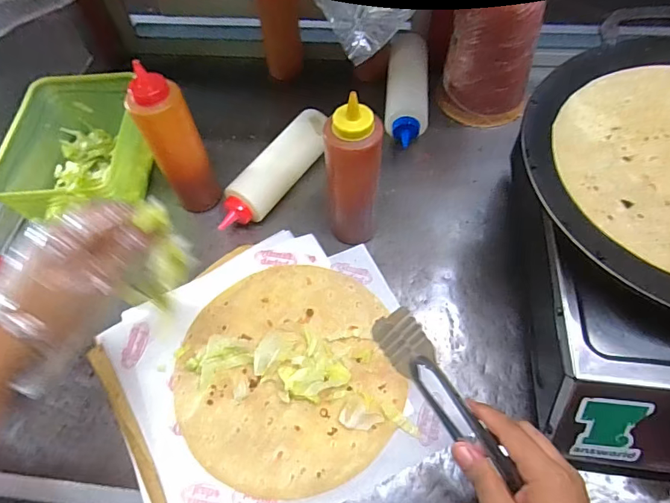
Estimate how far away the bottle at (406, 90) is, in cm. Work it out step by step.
Edges: (405, 32), (405, 148)
True size ≈ 17.5 cm
Apparent size = 148 - 32 = 116 px
Focal length ≈ 440 px
Depth = focal length × true size / apparent size = 440 × 17.5 / 116 = 66.4 cm
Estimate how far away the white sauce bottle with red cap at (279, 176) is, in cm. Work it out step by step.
Edges: (326, 118), (218, 227)
True size ≈ 20.8 cm
Apparent size = √((326 - 218)² + (227 - 118)²) = 153 px
Depth = focal length × true size / apparent size = 440 × 20.8 / 153 = 59.8 cm
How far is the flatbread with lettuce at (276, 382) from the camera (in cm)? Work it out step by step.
Edges: (171, 384), (408, 384)
True size ≈ 25.6 cm
Apparent size = 408 - 171 = 237 px
Depth = focal length × true size / apparent size = 440 × 25.6 / 237 = 47.5 cm
